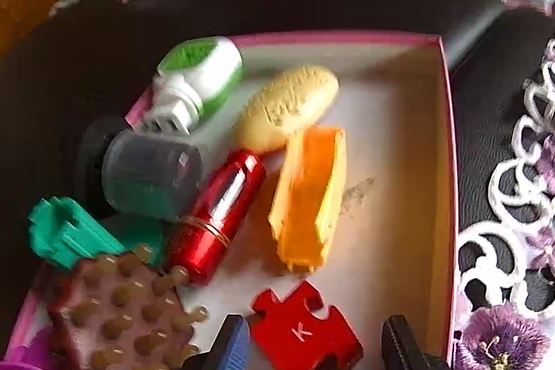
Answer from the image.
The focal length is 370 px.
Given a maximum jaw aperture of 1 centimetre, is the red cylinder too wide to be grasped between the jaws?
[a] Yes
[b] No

[a] Yes

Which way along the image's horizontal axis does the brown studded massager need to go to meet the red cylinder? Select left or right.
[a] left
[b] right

[b] right

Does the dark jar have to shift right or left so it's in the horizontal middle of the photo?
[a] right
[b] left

[a] right

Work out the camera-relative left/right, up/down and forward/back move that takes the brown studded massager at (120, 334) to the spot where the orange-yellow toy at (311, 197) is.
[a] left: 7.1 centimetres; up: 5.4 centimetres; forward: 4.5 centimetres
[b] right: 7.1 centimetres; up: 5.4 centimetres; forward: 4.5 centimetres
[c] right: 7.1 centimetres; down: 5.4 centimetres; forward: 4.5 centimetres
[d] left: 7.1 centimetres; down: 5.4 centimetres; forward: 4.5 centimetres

[b] right: 7.1 centimetres; up: 5.4 centimetres; forward: 4.5 centimetres

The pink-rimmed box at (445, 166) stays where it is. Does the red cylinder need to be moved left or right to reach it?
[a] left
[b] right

[b] right

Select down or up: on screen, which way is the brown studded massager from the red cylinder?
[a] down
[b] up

[a] down

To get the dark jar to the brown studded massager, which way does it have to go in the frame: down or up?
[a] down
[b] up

[a] down

